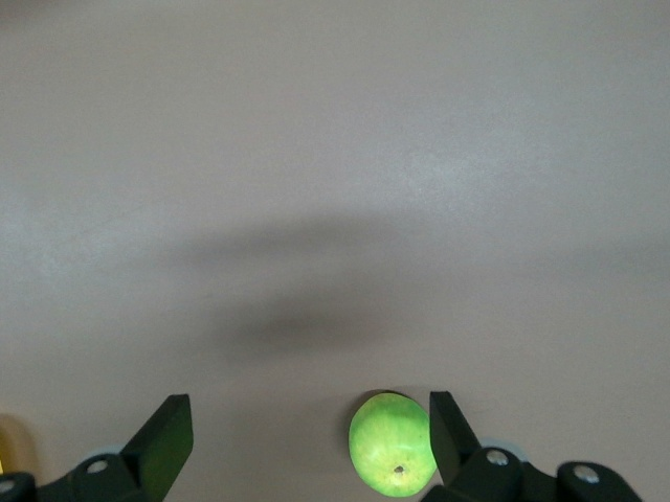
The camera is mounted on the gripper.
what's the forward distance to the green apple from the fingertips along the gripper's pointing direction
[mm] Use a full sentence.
The approach depth from the fingertips to the green apple is about 164 millimeters.

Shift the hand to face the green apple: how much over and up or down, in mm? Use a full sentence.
For the TCP to aim directly at the green apple, the required in-plane correction is 57 millimeters to the right and 111 millimeters down.

